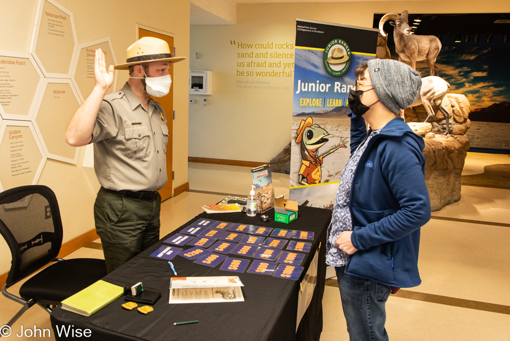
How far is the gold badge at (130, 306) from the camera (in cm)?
134.4
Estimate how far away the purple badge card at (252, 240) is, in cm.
202.5
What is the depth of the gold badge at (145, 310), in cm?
132.3
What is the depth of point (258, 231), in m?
2.17
